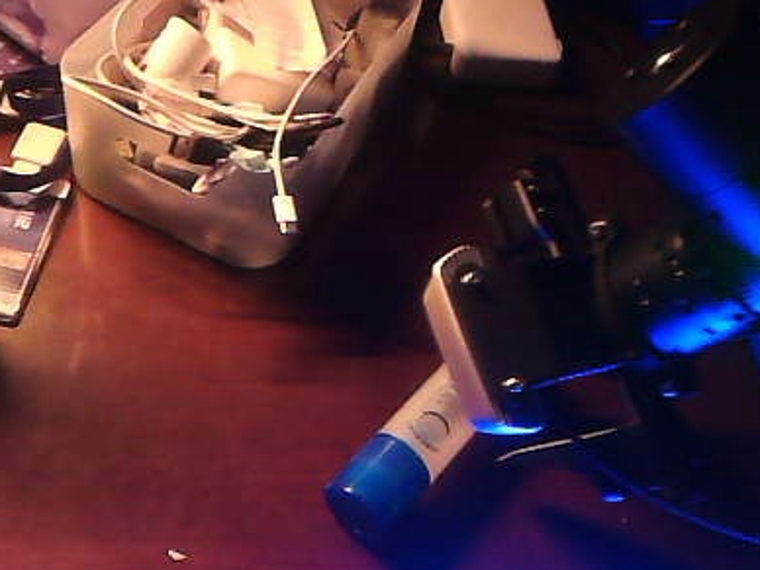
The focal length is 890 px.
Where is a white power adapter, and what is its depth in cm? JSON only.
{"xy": [496, 30], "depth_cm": 65.8}
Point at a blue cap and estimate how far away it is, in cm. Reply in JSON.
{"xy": [384, 478], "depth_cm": 43.3}
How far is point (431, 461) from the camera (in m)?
0.443
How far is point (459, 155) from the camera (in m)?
0.620
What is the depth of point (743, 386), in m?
0.542
